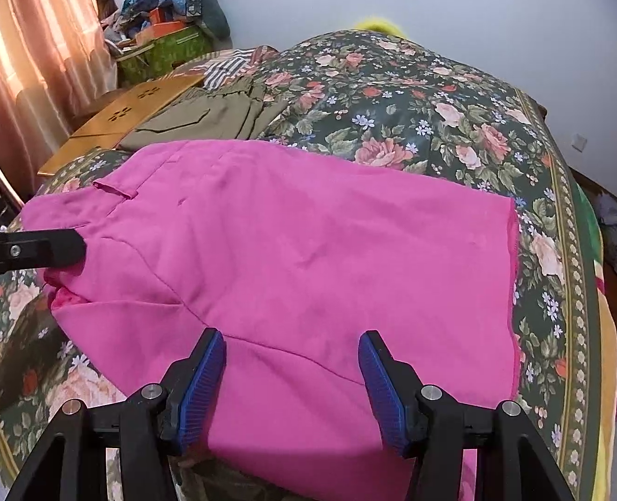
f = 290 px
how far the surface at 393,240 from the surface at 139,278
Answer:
0.136 m
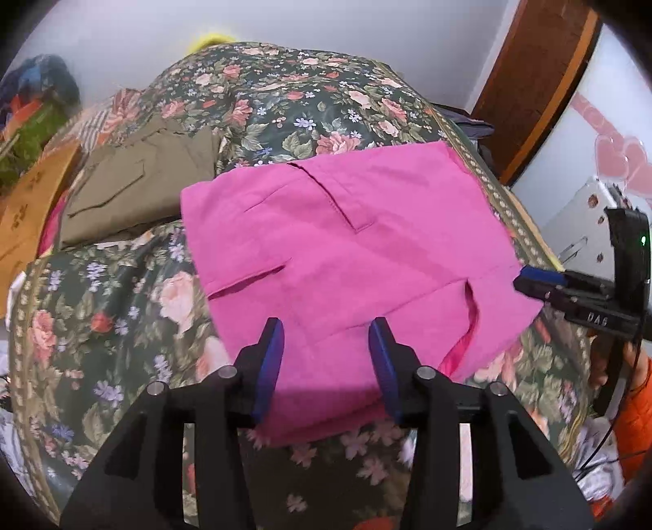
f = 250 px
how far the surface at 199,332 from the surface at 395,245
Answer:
0.134 m
